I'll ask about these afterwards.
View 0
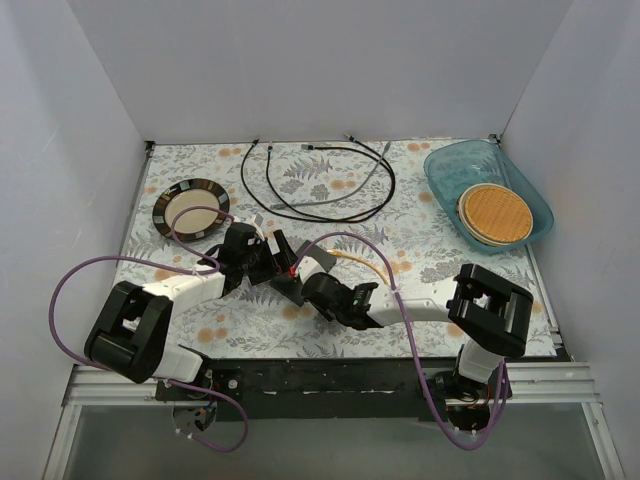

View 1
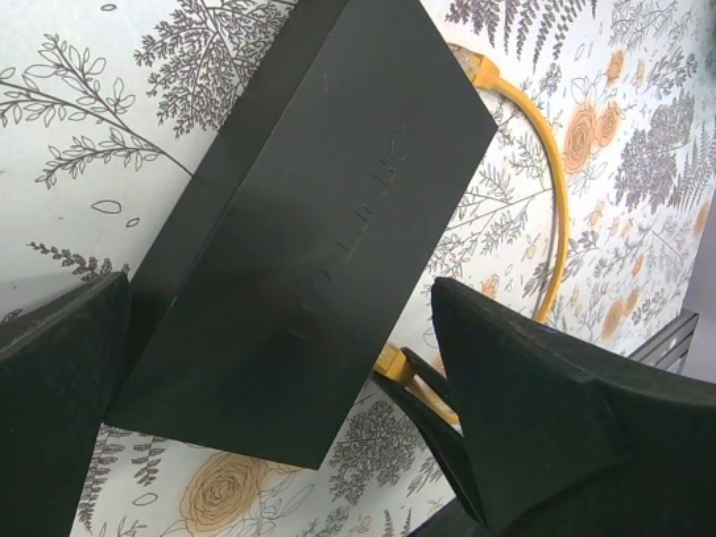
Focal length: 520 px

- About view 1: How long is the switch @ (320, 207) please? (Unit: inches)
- 6.1 inches, roughly.
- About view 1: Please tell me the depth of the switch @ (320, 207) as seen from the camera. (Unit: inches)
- The switch @ (320, 207) sits about 6.4 inches away.
